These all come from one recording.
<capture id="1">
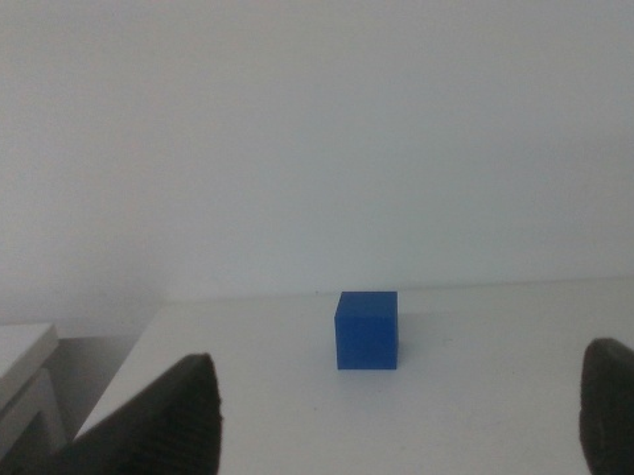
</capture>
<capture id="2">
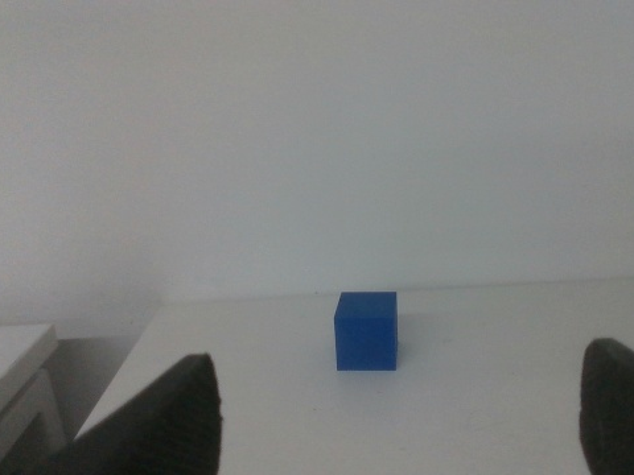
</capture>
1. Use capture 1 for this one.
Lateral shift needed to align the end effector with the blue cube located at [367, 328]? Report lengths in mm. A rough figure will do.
18 millimeters left
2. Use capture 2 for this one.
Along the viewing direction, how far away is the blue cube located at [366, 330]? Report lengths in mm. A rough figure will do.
approximately 501 millimeters
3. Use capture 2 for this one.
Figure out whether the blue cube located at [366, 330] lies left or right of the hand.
left
